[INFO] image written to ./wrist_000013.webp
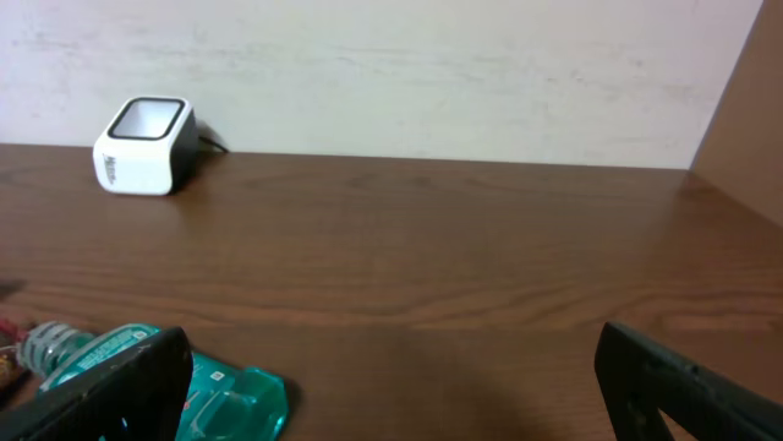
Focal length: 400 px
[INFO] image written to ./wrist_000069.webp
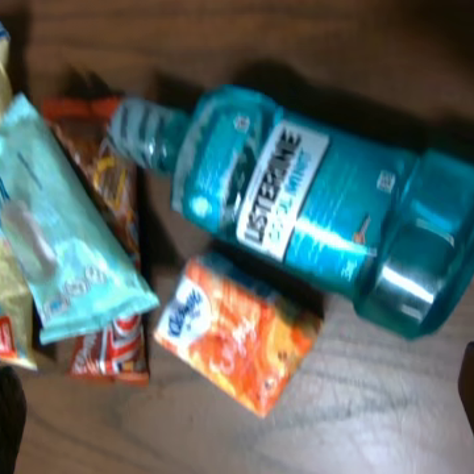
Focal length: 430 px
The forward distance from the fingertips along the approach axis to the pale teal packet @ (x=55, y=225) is 13 centimeters.
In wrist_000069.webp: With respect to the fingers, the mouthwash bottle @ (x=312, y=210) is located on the right.
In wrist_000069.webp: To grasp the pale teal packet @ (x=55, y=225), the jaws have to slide left.
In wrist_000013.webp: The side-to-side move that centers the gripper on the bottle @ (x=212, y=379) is 10 centimeters left.
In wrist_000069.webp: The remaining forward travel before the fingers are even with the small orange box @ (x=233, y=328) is 10 centimeters.
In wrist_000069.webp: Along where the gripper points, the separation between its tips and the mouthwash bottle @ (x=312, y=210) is 9 centimeters.
